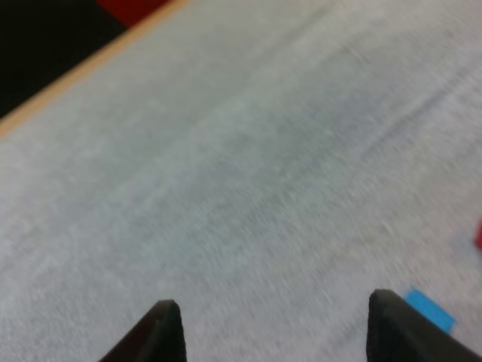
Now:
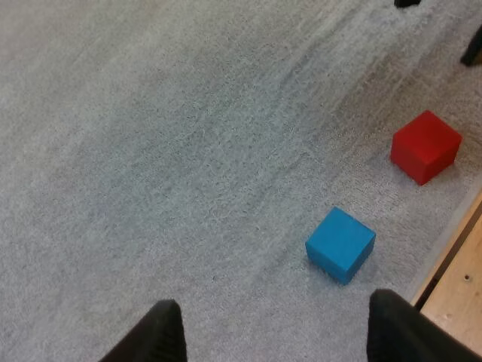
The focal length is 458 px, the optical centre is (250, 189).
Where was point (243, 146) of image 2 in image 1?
[322, 213]
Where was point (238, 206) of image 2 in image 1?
[311, 272]
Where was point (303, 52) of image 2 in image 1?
[388, 128]
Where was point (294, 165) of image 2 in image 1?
[371, 238]
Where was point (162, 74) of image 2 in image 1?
[250, 137]
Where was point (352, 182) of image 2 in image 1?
[432, 262]
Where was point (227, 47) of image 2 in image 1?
[314, 117]
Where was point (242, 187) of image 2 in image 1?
[317, 253]
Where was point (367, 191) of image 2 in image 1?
[447, 274]
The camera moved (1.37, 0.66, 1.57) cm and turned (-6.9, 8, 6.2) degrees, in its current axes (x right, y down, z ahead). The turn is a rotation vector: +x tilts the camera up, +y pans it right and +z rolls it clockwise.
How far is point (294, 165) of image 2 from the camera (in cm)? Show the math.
Match in image 1: (371, 238)
Lens distortion: small
Without the rotation = (371, 238) rotated by (6.9, -8, -6.2) degrees = (306, 173)
Parallax in x = 306 - 294 = 12 px
Pixels from centre = 306 - 250 = 56 px
Depth = (focal length · move right - pixels from centre · move ahead) / parallax = (458 · 1.37 - 56 · 1.57) / 12 = (627.46 - 87.92) / 12 = 539.54 / 12 = 45.0 cm
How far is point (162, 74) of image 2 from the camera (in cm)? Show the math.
Match in image 1: (250, 137)
Lens distortion: small
Without the rotation = (250, 137) rotated by (6.9, -8, -6.2) degrees = (176, 83)
Parallax in x = 176 - 162 = 14 px
Pixels from centre = 176 - 250 = -74 px
Depth = (focal length · move right - pixels from centre · move ahead) / parallax = (458 · 1.37 - (-74) · 1.57) / 14 = (627.46 - (-116.18)) / 14 = 743.64 / 14 = 53.1 cm
